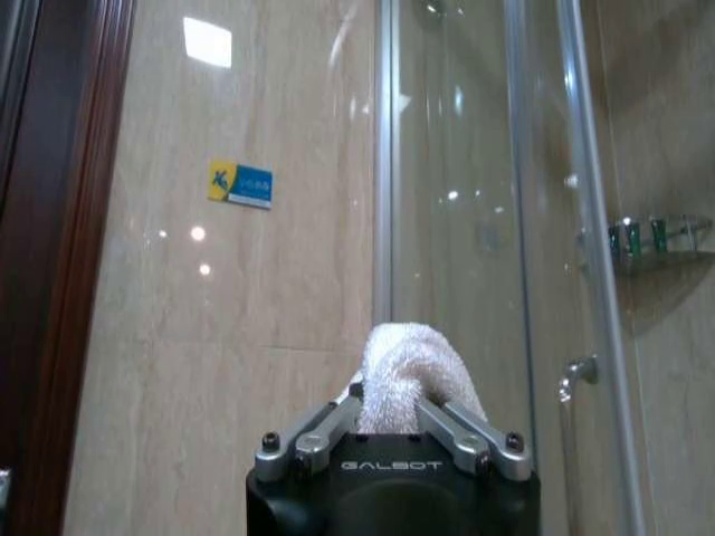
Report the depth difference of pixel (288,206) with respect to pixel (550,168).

About 0.308 meters.

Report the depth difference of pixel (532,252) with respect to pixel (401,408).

About 0.282 meters.

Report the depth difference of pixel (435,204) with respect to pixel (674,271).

About -0.197 meters.

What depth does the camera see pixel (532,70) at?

About 0.485 meters.

